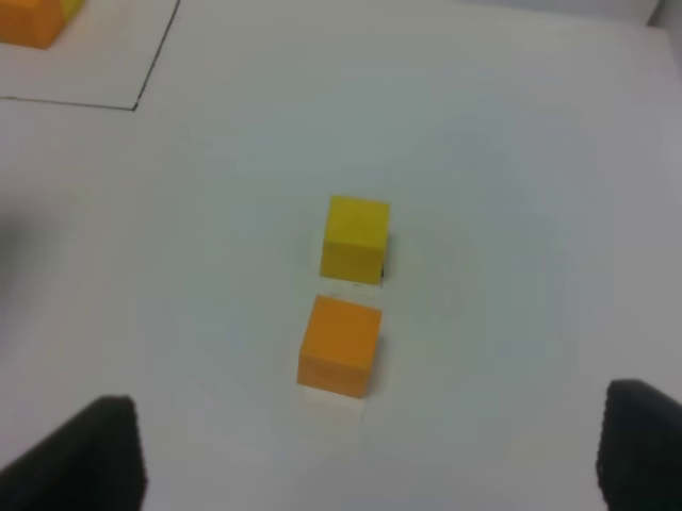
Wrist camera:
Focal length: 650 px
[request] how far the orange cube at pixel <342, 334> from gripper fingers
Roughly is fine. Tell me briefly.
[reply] That's about 25 centimetres.
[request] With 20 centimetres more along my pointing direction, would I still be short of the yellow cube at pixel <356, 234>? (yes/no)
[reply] Yes
